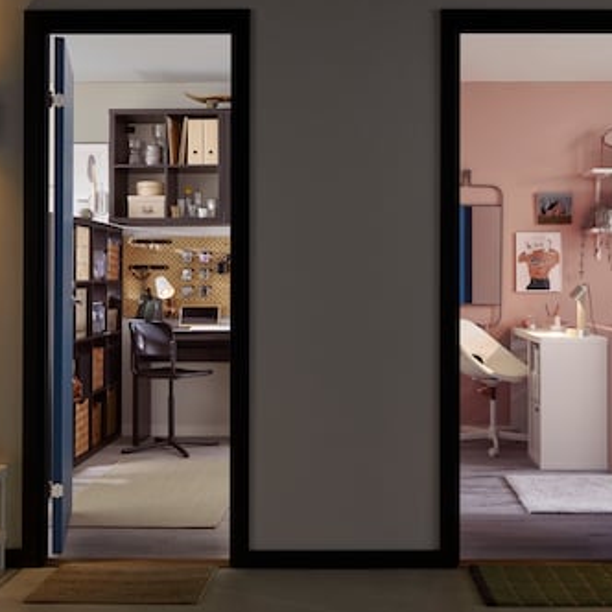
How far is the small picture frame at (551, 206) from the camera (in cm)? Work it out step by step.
Endpoints: (534, 208), (572, 208)
True size ≈ 28.0 cm
Size in the image = 572 - 534 = 38 px
Focal length ≈ 910 px
Distance from the camera = focal length × true size / size in the image = 910 × 28.0 / 38 = 670.5 cm
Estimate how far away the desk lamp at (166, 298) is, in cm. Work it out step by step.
Endpoints: (157, 275), (173, 314)
True size ≈ 31.8 cm
Size in the image = √((173 - 157)² + (314 - 275)²) = 42 px
Distance from the camera = focal length × true size / size in the image = 910 × 31.8 / 42 = 689.0 cm
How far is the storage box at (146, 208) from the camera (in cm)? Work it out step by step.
Endpoints: (127, 207), (166, 207)
True size ≈ 28.9 cm
Size in the image = 166 - 127 = 39 px
Distance from the camera = focal length × true size / size in the image = 910 × 28.9 / 39 = 674.3 cm
